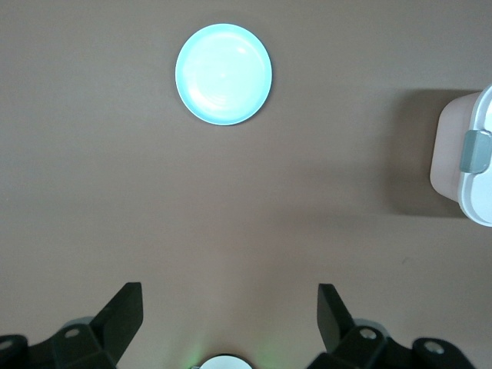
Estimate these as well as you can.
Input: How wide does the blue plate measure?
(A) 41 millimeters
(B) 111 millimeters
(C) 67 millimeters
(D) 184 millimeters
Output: (D) 184 millimeters
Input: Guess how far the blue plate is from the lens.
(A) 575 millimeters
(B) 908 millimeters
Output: (A) 575 millimeters
